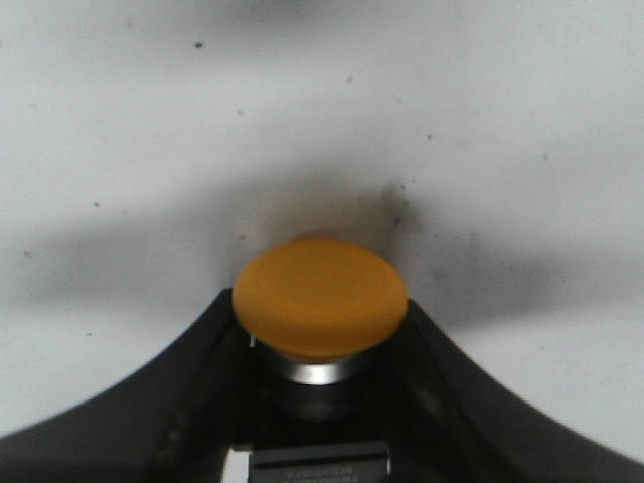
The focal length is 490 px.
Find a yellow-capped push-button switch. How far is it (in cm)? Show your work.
Location: (320, 301)
Edges: (233, 300), (407, 300)
Span in pixels = 407 − 233 = 174 px
Physical span ≈ 3.7 cm
Depth = focal length × physical span ÷ span in pixels = 490 × 3.7 ÷ 174 = 10.4 cm
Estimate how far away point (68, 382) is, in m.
0.139
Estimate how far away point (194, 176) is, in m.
0.117
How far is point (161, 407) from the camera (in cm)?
6.9
